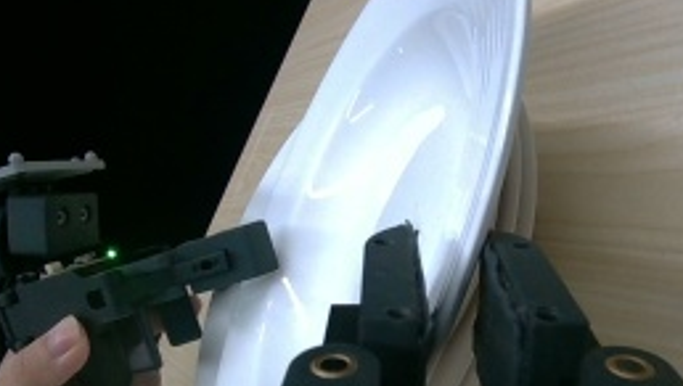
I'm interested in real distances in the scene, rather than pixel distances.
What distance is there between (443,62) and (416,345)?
15.0 cm

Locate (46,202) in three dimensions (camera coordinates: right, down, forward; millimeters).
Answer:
(-134, 5, 276)

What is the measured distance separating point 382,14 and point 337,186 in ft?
0.248

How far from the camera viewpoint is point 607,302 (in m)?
0.174

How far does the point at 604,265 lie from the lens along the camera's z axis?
0.592 ft

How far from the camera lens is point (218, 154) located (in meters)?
0.766

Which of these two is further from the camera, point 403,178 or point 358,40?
point 358,40

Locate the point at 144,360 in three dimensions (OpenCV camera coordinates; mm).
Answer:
(-91, 78, 269)

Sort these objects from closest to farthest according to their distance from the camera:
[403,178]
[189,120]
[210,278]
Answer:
[403,178] < [210,278] < [189,120]

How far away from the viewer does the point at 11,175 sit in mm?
272

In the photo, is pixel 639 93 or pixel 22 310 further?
pixel 22 310

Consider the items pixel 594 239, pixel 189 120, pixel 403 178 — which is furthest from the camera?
pixel 189 120

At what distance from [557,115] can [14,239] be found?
0.800 feet

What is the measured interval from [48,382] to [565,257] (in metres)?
0.211

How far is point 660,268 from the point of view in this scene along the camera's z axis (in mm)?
164

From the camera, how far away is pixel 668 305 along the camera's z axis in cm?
15.7

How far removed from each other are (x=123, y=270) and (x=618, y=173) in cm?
19.5

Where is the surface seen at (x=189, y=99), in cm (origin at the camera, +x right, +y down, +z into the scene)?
(-18.7, -11.5, 74.5)

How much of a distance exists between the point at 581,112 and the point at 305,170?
0.420ft

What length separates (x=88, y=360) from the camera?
0.253m

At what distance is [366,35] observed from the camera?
0.251 metres

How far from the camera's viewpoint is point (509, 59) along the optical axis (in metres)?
0.105
